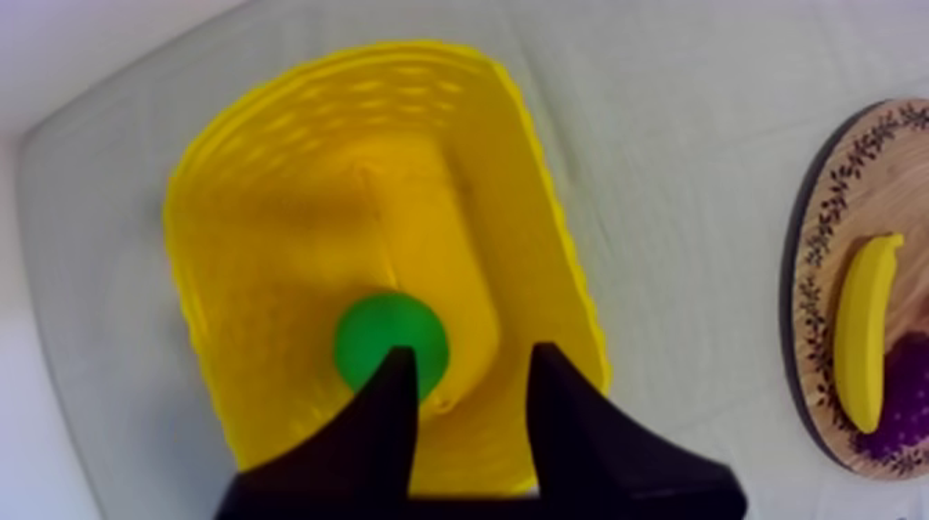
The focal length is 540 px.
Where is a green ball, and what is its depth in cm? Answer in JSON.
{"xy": [389, 320], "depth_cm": 28.0}
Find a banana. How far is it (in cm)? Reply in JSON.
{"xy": [856, 347], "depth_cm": 29.7}
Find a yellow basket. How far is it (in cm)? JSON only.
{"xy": [360, 187], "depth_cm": 32.7}
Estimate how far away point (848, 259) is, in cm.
31.8
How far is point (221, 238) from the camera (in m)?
0.27
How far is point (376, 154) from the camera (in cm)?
32.4
